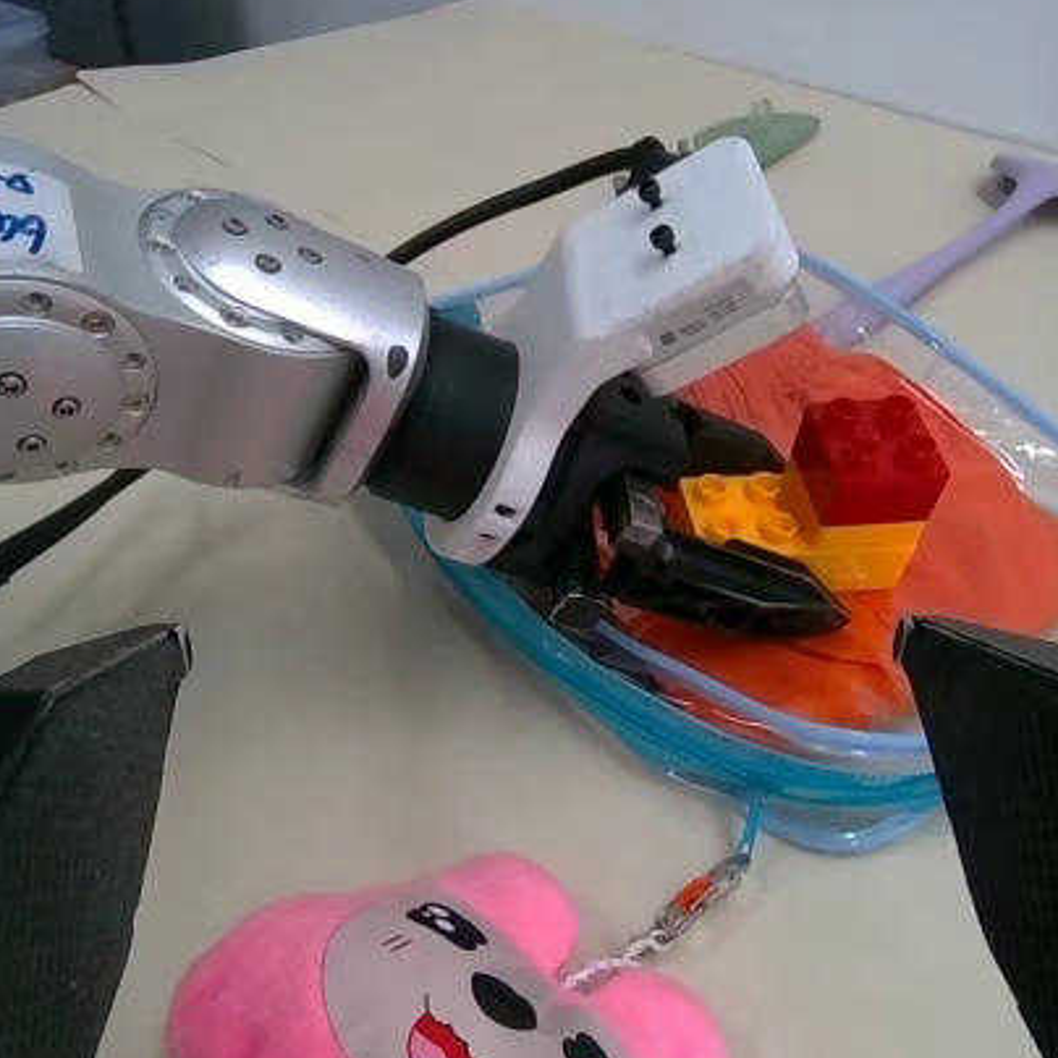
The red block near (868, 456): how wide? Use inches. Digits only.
1.6
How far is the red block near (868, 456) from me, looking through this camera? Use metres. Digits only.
0.295
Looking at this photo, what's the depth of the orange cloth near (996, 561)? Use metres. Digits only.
0.337
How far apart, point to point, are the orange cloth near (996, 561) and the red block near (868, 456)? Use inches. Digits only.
3.0
